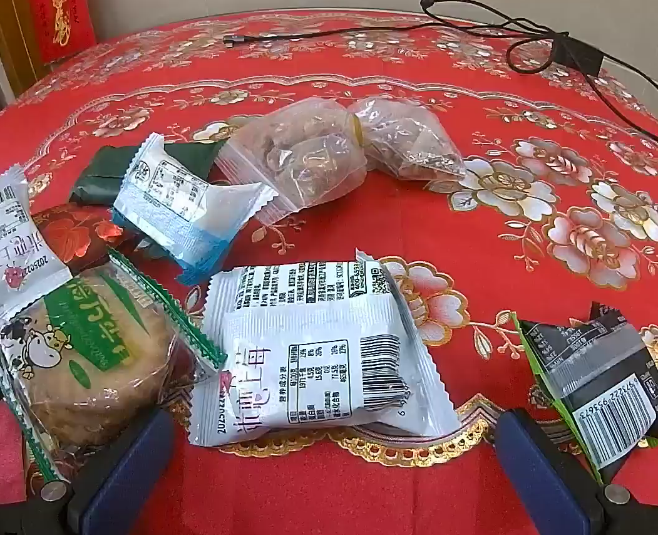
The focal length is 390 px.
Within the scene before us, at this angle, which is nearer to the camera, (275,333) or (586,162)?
(275,333)

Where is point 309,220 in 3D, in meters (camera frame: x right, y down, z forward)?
(-0.009, -0.021, 0.171)

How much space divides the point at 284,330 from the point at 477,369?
0.221 ft

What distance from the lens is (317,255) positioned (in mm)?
158

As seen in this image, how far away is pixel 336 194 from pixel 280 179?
0.024m

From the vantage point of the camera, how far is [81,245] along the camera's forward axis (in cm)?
13.5

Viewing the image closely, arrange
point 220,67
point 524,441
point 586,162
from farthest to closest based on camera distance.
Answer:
point 220,67 → point 586,162 → point 524,441

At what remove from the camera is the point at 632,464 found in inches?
3.66

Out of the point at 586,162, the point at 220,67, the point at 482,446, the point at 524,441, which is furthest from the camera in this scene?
the point at 220,67

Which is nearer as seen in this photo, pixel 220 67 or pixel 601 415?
pixel 601 415

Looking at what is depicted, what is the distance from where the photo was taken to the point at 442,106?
0.836 feet

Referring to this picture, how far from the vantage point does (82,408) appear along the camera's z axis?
0.276ft

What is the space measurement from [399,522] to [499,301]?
9.2 centimetres

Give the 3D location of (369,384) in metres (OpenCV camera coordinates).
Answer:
(0.011, 0.031, 0.098)

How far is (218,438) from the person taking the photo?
4.00 inches

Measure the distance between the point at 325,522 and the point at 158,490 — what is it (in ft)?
0.172

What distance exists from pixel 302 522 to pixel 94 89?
0.424 meters

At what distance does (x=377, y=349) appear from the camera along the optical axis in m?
0.104

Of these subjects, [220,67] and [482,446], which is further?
[220,67]

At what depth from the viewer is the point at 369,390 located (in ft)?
0.320

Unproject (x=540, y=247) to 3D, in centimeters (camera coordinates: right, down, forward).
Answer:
(9.9, -1.1, 16.2)

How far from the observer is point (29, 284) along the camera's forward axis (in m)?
0.108

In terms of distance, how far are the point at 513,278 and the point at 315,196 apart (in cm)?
8.8
